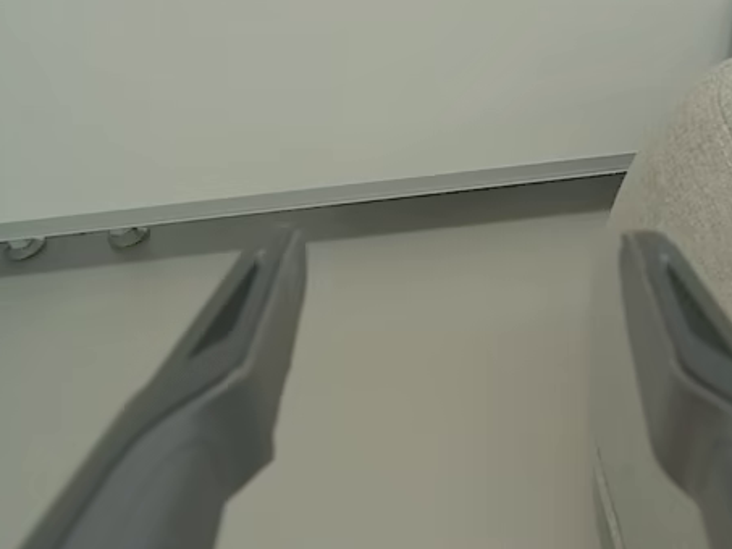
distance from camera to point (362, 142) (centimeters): 64.0
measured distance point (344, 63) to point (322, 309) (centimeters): 21.3
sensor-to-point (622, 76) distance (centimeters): 59.1
